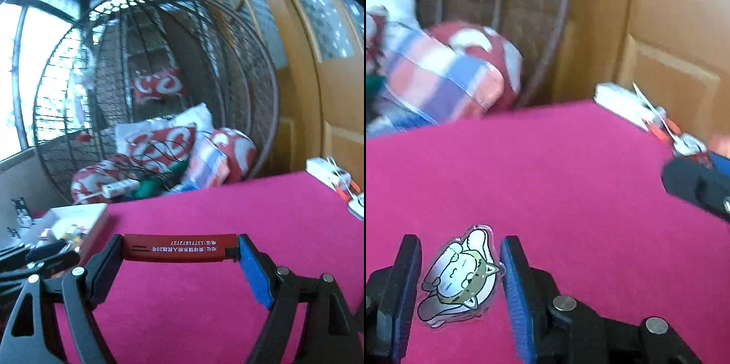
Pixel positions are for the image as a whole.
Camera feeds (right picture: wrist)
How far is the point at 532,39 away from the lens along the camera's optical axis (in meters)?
0.63

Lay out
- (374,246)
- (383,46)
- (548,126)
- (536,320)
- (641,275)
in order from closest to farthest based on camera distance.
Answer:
(536,320) < (374,246) < (641,275) < (548,126) < (383,46)

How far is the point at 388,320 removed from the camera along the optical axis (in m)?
0.06

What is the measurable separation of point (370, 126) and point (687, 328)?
0.56 m

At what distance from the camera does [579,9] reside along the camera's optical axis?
68.1 cm

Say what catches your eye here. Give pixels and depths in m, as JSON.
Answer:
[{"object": "magenta-covered table", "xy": [564, 154], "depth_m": 0.464}]

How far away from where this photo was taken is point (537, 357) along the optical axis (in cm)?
6.6

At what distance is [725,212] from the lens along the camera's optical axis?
122 millimetres

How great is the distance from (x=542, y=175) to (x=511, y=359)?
0.805 ft

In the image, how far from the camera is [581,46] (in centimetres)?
72.0

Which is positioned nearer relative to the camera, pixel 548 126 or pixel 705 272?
pixel 705 272

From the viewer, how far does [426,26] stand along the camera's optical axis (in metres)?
0.78

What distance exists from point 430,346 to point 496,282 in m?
0.13

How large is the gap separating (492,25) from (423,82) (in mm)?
278

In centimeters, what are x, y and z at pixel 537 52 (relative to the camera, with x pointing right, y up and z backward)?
(-1.0, 26.3, -60.9)

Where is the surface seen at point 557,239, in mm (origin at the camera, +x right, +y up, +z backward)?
(11, -58, -320)

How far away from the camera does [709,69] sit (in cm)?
54.7

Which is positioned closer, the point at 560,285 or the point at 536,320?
the point at 536,320
